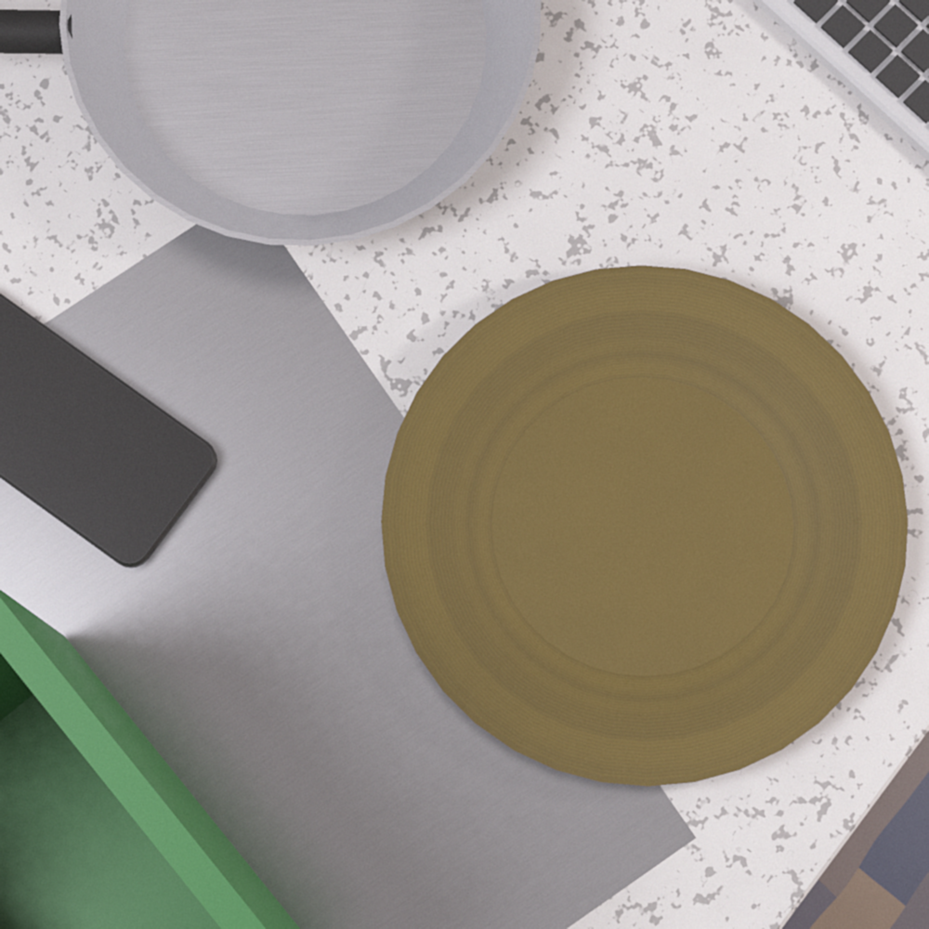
Give an estimate of the distance between the plate at (644,525) and the point at (771,322). I need it in m. Use a full sentence.
The vector from the plate at (644,525) to the point at (771,322) has a length of 0.12 metres.
Need depth of the plate at (644,525) from the camera. I need it in m. Use a full sentence.
The z-distance from the camera to the plate at (644,525) is 1.29 metres.
Which of the point at (695,13) and the point at (109,768) is the camera farther from? Use a full sentence.
Ranking the point at (695,13) and the point at (109,768) by depth, the farther comes out as the point at (695,13).
